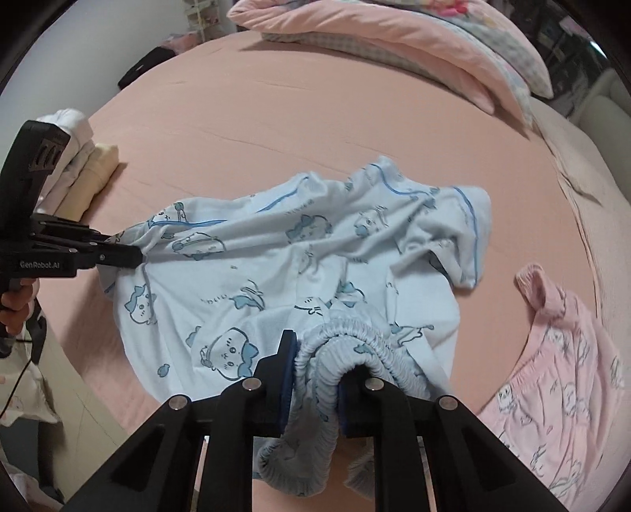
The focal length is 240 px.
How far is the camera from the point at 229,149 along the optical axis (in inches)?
11.92

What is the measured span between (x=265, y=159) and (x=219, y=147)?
84 millimetres

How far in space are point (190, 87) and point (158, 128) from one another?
0.193 m

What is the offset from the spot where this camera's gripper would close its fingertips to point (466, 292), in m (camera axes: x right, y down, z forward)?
(0.156, -0.020, 0.090)

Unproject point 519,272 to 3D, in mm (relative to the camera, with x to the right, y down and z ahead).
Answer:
(255, -4, 227)

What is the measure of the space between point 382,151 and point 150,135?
0.426 meters

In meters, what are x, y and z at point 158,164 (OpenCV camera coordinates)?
(-0.245, -0.175, 0.300)

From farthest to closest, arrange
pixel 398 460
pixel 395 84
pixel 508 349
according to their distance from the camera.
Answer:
1. pixel 395 84
2. pixel 508 349
3. pixel 398 460

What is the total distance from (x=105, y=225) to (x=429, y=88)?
2.323 ft

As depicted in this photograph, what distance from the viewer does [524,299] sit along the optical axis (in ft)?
0.704

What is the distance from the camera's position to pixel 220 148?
0.305 m

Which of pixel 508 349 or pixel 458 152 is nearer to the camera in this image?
pixel 508 349

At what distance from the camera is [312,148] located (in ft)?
0.983

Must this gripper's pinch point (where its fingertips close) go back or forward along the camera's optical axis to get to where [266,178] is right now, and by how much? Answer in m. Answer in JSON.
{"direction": "forward", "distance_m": 0.149}

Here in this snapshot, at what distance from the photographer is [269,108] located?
1.133ft

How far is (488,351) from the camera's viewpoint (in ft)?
0.634

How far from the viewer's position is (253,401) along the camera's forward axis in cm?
7.6

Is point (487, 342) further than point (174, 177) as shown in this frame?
No

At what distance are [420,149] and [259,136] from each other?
23.8cm

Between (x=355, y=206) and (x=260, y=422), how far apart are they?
0.190m

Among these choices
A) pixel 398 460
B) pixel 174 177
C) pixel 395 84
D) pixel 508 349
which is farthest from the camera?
pixel 395 84

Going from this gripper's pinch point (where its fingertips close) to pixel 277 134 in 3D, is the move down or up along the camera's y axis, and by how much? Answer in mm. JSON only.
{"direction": "up", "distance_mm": 244}

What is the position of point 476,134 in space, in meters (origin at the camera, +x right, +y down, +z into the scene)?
(0.314, -0.274, 0.339)

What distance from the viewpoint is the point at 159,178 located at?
0.287 metres

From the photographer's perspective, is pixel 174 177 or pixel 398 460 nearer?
pixel 398 460

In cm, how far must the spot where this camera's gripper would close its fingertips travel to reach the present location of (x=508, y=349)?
22.0

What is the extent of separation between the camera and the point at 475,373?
0.608 feet
